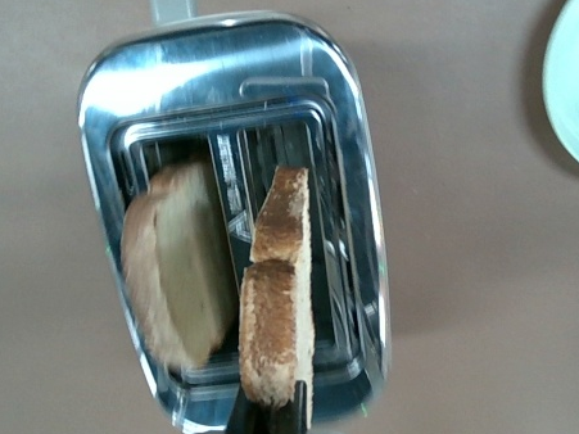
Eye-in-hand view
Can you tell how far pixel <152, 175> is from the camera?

roughly 26.8 centimetres

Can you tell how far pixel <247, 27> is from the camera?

roughly 24.3 centimetres

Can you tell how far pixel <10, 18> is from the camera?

roughly 41.3 centimetres

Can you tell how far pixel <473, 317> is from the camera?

roughly 48.4 centimetres

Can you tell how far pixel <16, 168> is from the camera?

roughly 44.9 centimetres

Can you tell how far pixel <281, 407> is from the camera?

roughly 13.9 centimetres

